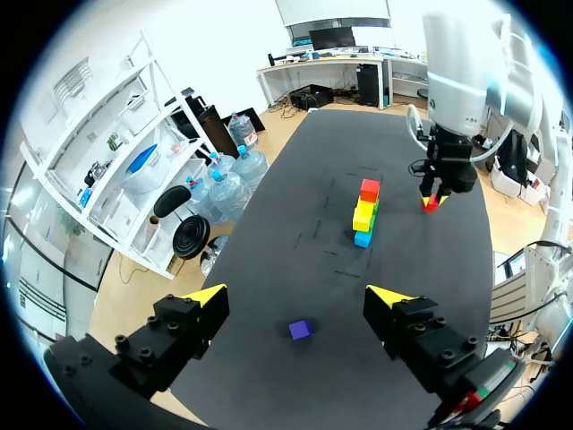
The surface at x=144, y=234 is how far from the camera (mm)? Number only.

1152

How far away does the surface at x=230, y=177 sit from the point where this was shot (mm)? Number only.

1213

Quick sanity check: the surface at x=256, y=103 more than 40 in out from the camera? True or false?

true

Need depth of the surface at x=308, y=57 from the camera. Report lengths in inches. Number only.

70.3

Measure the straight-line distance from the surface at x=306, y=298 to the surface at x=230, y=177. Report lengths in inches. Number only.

42.3

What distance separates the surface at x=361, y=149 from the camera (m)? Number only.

0.543

